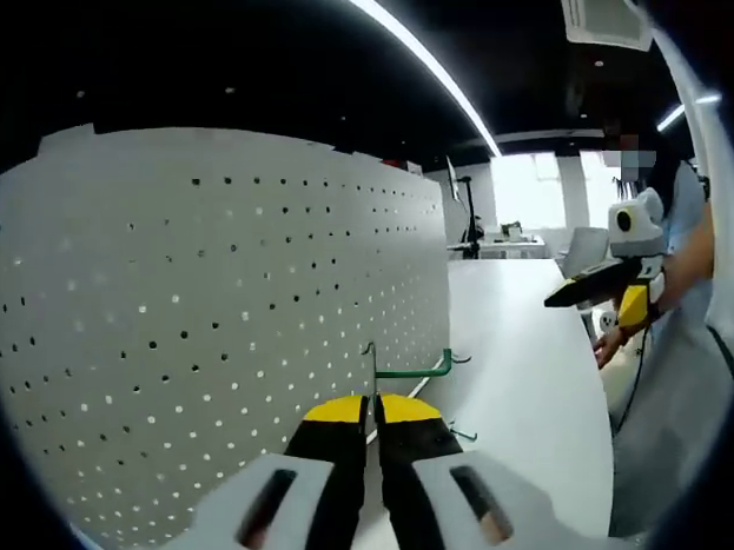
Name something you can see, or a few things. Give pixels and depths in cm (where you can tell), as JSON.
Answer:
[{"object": "white pegboard", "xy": [223, 332], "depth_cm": 15.8}, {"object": "green wire hook", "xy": [409, 373]}]

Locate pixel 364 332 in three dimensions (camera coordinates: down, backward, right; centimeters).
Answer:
(6.8, -28.9, -0.3)

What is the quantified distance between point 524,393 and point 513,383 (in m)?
0.038

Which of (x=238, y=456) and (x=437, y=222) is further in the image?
(x=437, y=222)

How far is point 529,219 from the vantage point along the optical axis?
448.4 centimetres

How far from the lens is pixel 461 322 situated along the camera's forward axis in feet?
2.290

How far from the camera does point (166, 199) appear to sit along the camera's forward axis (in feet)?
0.396

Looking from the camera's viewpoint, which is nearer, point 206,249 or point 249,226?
point 206,249

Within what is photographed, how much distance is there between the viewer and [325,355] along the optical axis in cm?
24.1

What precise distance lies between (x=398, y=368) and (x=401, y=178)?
0.283 metres

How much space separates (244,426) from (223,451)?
0.108 ft

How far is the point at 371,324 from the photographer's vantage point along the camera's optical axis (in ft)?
0.980

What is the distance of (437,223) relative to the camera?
1.519ft

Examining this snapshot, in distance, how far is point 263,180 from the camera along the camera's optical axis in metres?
0.182

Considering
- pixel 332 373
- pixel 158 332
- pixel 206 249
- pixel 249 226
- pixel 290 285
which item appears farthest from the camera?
pixel 332 373

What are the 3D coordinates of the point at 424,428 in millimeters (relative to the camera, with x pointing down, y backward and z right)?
(51, -70, 19)

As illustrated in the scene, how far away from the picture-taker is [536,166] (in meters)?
4.176

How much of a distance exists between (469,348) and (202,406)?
54.4 centimetres
